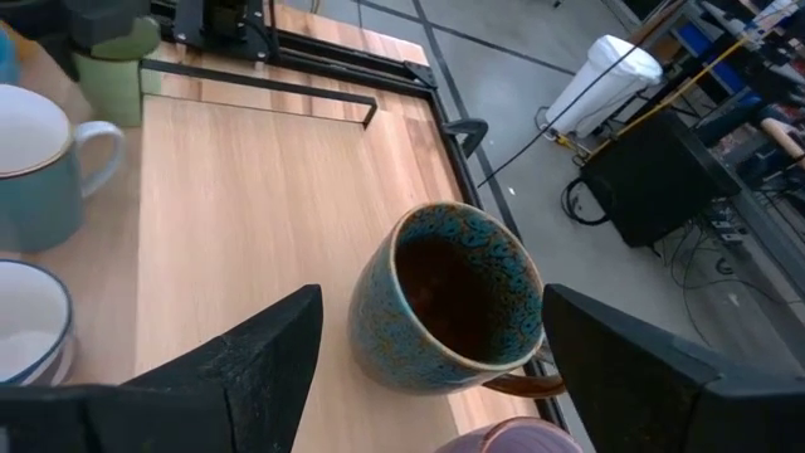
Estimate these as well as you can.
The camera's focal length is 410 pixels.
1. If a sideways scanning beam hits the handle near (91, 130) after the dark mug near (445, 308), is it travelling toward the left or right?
Left.
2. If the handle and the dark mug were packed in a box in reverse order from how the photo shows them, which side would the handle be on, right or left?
Right.
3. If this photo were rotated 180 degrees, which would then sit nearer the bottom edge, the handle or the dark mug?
The handle.
